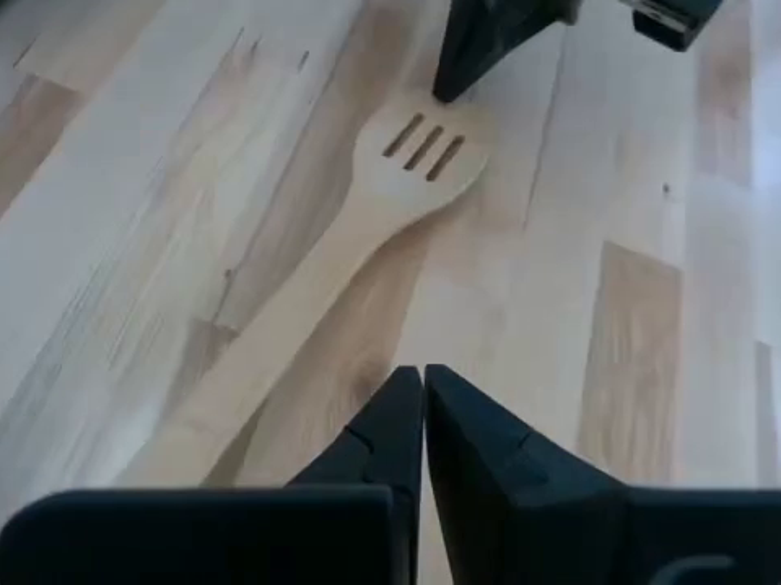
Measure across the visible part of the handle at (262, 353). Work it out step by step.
True span ≈ 2.3 cm
Endpoints: (241, 336), (284, 371)
Apparent span = √((284 − 241)² + (371 − 336)²) = 55 px
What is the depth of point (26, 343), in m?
0.202
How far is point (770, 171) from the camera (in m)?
0.322
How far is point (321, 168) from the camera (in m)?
0.259
